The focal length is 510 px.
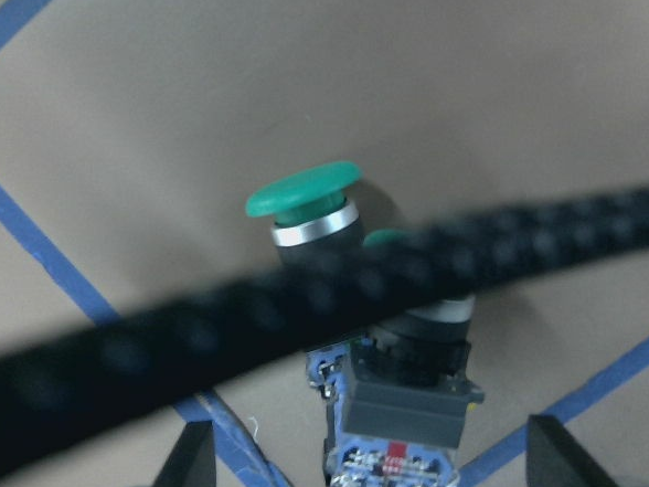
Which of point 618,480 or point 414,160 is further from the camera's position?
point 618,480

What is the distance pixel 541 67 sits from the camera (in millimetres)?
175

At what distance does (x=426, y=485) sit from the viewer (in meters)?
0.143

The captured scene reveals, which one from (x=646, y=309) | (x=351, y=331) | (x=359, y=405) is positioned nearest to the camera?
(x=359, y=405)

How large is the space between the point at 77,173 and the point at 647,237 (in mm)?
207

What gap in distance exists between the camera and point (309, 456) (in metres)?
0.203

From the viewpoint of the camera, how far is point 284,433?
202 mm

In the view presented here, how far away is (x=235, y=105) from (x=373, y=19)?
0.055 m

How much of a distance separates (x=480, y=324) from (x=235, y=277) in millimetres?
93

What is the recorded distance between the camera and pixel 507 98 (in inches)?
6.97

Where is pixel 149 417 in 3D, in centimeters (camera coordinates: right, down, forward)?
(-6.8, 6.8, 20.0)

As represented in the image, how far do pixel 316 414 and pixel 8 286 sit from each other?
0.415ft

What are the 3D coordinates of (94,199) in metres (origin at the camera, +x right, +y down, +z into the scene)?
(-0.084, -0.016, 0.186)

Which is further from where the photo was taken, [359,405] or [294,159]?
[294,159]

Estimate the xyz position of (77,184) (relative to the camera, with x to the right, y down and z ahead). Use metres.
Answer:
(-0.089, -0.021, 0.185)

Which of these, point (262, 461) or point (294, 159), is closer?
point (294, 159)

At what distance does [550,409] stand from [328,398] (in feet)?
0.311

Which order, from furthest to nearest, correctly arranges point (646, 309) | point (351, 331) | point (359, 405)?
point (646, 309) > point (351, 331) > point (359, 405)

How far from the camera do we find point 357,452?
5.59 inches

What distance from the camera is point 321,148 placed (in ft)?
0.595

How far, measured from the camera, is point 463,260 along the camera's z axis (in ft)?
0.599

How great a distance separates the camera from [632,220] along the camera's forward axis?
0.184m

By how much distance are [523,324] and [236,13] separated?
0.497 feet
